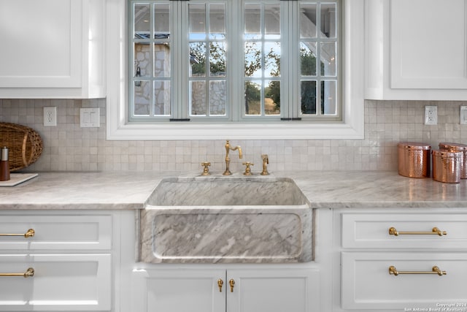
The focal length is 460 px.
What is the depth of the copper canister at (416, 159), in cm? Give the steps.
Edge pixels: (414, 142), (414, 178)
Real span: about 19.1 cm
Apparent span = 178 - 142 = 36 px
Depth = focal length * real span / apparent span = 460 * 19.1 / 36 = 244.1 cm
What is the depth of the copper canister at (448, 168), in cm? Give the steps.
Edge pixels: (446, 150), (446, 183)
Real span: about 16.2 cm
Apparent span = 183 - 150 = 33 px
Depth = focal length * real span / apparent span = 460 * 16.2 / 33 = 225.8 cm
